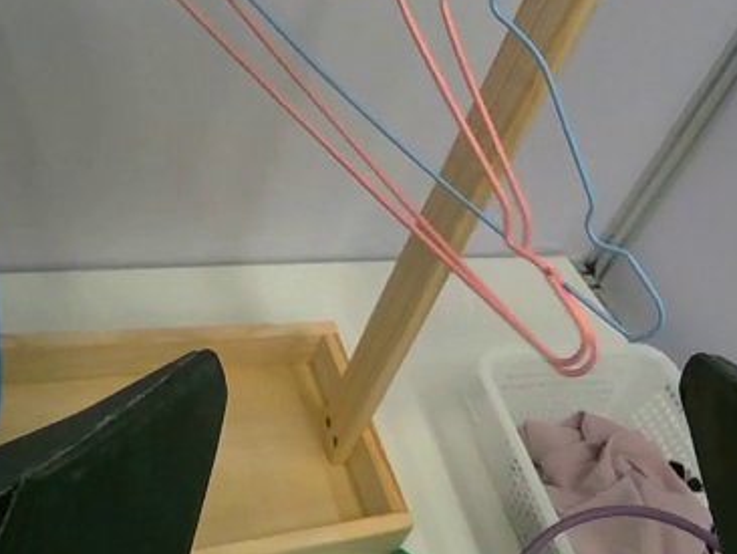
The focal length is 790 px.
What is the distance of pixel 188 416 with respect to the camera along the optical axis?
13.6 cm

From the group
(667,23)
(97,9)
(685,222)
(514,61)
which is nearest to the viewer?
(514,61)

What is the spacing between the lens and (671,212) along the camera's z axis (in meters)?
1.066

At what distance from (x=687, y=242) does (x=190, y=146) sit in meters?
0.672

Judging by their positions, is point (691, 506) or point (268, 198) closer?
point (691, 506)

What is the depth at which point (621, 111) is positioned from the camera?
96.2 centimetres

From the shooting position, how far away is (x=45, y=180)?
743mm

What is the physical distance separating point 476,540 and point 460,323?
293 millimetres

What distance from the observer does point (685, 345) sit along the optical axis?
105.2 centimetres

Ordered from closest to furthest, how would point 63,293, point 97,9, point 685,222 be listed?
1. point 97,9
2. point 63,293
3. point 685,222

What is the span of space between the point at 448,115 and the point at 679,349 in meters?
0.492

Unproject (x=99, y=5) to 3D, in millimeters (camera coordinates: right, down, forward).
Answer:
(-209, -213, 642)

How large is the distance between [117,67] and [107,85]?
1.9cm

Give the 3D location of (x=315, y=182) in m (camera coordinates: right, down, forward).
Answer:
(-0.056, -0.102, 0.864)

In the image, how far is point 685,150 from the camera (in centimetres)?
103.0

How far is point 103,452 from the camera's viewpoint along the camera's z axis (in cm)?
10.6

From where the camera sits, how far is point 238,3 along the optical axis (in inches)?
26.70

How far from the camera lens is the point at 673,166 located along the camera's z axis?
1.049 metres

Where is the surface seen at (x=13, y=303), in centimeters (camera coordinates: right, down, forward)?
(-33.0, 2.5, 78.1)

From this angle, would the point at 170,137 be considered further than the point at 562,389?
No

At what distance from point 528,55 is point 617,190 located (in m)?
0.663

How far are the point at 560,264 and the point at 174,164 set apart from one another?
587 mm

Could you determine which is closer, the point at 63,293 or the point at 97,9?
the point at 97,9
